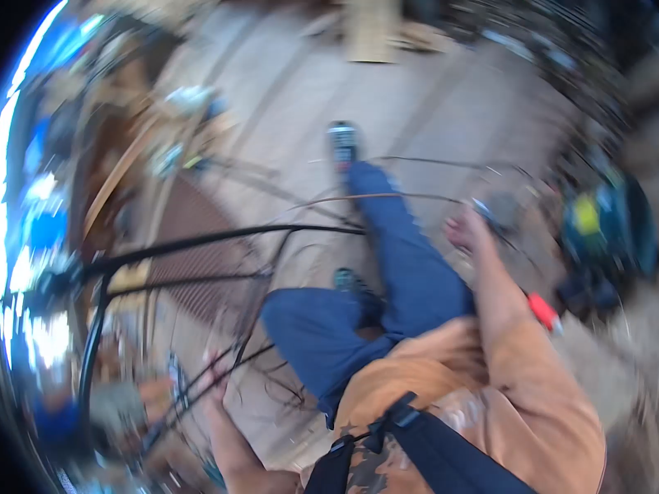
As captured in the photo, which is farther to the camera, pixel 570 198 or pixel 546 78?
pixel 570 198

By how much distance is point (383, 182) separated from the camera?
0.71 metres

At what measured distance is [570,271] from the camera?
53.0 centimetres

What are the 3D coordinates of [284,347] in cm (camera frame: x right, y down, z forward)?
(-10.1, 21.6, 51.5)

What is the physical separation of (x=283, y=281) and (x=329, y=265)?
9.11 inches

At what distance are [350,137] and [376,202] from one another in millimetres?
348

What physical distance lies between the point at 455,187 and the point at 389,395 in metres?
0.67

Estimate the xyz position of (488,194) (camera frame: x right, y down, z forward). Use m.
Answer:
(0.519, -0.180, 0.702)

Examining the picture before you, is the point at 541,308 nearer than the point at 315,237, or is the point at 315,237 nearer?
the point at 541,308

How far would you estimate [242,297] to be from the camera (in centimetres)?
51.4

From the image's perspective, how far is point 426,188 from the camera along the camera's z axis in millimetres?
746

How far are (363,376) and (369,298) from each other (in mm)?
404

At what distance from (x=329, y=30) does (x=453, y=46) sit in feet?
1.67

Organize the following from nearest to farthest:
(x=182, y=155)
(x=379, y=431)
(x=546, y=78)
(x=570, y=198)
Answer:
1. (x=379, y=431)
2. (x=546, y=78)
3. (x=570, y=198)
4. (x=182, y=155)

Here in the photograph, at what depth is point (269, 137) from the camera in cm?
100.3

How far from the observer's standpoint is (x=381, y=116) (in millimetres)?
776

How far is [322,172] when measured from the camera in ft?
2.78

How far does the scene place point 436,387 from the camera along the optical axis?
0.957 ft

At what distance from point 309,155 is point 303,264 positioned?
0.42 meters

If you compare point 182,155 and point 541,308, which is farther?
point 182,155

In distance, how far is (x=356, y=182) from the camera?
734mm

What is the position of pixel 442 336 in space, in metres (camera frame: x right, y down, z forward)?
(0.189, 0.151, 0.378)

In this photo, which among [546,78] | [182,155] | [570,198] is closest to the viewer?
[546,78]
